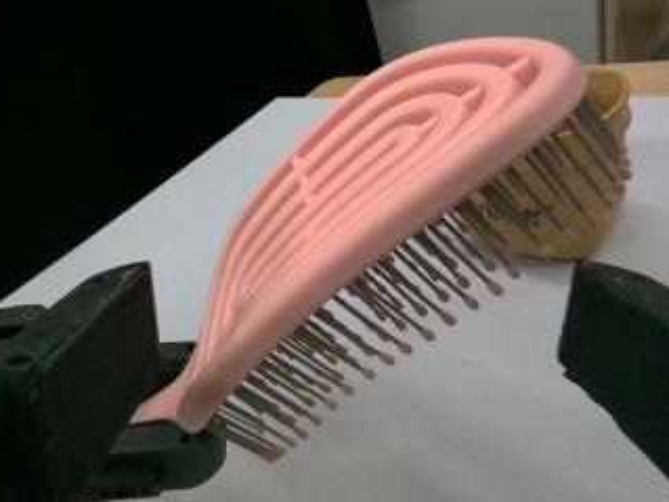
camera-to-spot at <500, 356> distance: 21.5 cm
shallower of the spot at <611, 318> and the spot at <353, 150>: The spot at <611, 318>
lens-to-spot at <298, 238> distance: 9.8 cm
